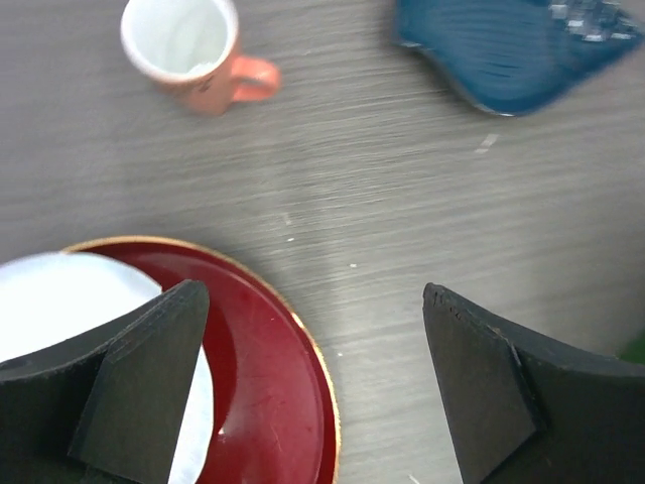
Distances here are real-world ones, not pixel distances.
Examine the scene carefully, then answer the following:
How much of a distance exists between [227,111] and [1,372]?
0.298 m

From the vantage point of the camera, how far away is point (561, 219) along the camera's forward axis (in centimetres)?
34.2

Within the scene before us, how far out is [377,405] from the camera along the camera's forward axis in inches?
12.58

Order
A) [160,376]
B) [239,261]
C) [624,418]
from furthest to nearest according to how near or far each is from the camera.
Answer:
[239,261]
[160,376]
[624,418]

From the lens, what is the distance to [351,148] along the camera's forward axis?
336mm

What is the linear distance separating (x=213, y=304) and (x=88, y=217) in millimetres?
125

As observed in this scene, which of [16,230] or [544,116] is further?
[544,116]

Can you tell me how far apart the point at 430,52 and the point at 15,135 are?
34.5 centimetres

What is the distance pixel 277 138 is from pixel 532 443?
0.297 m

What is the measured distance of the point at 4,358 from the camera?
273mm

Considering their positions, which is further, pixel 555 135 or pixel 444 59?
pixel 555 135

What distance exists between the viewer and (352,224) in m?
0.330

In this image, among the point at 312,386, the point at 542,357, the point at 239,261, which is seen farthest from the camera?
the point at 239,261

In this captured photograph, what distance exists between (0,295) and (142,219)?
10.6 cm

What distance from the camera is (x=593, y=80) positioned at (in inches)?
13.96

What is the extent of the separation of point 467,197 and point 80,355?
1.040 feet

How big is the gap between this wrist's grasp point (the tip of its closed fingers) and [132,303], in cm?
18.3

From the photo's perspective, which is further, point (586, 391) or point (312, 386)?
point (312, 386)

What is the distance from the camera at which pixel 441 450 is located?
0.319m

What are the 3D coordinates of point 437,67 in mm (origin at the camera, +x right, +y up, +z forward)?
(100, 155, 344)

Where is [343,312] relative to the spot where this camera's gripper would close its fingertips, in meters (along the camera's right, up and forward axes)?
(0.019, -0.037, 0.175)

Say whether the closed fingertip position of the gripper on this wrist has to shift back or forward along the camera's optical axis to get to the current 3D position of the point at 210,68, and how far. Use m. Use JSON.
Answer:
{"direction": "forward", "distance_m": 0.097}

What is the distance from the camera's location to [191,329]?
0.438 feet

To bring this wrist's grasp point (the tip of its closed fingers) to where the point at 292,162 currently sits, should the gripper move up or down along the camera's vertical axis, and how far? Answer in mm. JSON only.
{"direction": "up", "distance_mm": 86}

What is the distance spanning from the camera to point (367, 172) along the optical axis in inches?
13.18

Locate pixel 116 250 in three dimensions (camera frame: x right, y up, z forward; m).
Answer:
(-0.156, -0.005, 0.297)

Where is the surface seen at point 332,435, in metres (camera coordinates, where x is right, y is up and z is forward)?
(0.006, -0.142, 0.293)
